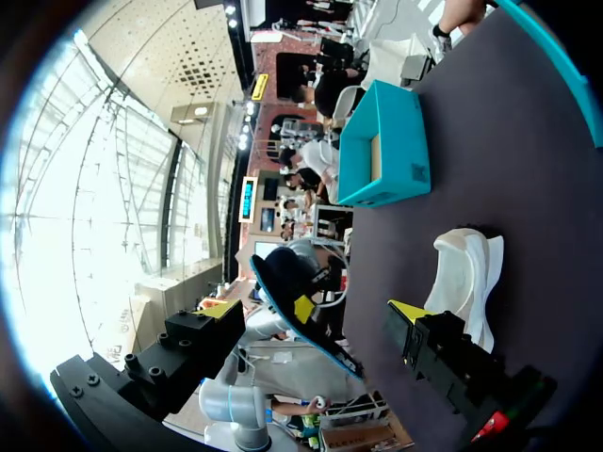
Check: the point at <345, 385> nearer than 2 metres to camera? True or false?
true

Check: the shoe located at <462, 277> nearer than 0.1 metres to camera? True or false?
false

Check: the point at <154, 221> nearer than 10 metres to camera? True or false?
true

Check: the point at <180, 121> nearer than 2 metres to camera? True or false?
false

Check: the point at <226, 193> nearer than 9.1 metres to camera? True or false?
true

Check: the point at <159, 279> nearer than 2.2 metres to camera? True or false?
false

